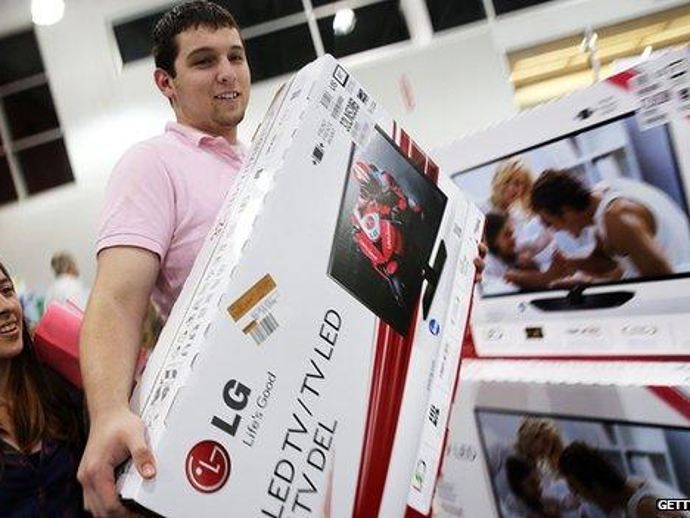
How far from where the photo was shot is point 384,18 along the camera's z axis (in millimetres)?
6401

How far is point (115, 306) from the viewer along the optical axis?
80 centimetres

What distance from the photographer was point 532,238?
1321 mm

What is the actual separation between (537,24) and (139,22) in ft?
13.9

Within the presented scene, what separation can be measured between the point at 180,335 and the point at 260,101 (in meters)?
5.90

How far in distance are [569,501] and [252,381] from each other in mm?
788

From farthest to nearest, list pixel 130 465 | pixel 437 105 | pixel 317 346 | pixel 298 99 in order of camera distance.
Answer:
pixel 437 105 > pixel 298 99 > pixel 317 346 > pixel 130 465

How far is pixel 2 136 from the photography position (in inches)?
261

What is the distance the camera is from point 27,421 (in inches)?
44.2

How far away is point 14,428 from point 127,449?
66cm

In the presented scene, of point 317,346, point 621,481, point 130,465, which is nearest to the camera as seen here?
point 130,465

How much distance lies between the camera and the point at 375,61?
20.2 feet

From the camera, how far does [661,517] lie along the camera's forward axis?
3.38 feet

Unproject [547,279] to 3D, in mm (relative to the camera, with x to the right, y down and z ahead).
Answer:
(435, 44, 1304)

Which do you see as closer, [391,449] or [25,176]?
[391,449]

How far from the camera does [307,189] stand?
0.82 m

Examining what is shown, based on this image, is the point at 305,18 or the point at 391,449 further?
the point at 305,18

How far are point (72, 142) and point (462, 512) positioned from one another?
6.15 meters

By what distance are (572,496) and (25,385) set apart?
1102 millimetres

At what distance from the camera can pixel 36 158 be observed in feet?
21.4

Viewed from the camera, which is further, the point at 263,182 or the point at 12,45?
the point at 12,45

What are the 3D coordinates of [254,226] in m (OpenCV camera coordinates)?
(-0.12, -0.04, 0.75)

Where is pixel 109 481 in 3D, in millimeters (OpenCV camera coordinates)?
(-260, 247, 634)
